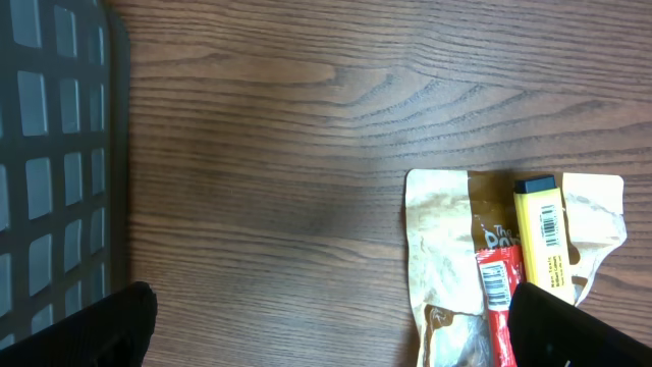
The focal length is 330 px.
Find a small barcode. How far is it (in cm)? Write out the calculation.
Position in the image: (548, 210)
Edges: (547, 205), (551, 244)
Apparent size = sqrt((551 - 547)^2 + (244 - 205)^2) = 39 px
Physical size: about 2.5 cm
Distance from the camera = focal length * physical size / apparent size = 330 * 2.5 / 39 = 21.2 cm
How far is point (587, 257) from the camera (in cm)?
22.3
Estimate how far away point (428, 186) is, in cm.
24.0
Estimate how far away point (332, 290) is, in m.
0.259
